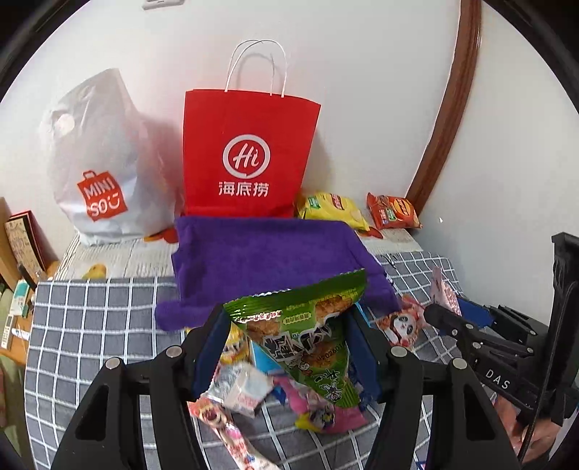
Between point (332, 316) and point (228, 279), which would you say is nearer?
point (332, 316)

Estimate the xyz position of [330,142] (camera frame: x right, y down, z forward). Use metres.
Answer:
(0.110, -0.270, 0.497)

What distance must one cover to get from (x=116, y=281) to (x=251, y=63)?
0.468m

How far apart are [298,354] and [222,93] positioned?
35.8 centimetres

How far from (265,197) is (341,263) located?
19.5 cm

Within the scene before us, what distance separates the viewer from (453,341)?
0.314 meters

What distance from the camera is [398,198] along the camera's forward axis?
63.1cm

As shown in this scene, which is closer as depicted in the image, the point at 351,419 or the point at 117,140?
the point at 351,419

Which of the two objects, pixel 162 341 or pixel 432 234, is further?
pixel 432 234

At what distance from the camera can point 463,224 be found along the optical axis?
0.508 metres

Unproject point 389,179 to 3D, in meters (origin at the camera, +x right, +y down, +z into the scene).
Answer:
(0.324, -0.226, 0.617)

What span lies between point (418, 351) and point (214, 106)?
0.520 m

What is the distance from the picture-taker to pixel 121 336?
0.225 meters

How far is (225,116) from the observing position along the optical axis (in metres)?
0.302

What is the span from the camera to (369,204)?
0.616 m

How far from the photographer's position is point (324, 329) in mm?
101

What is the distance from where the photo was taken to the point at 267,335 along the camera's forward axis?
10.1 cm

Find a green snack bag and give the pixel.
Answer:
[307, 336]
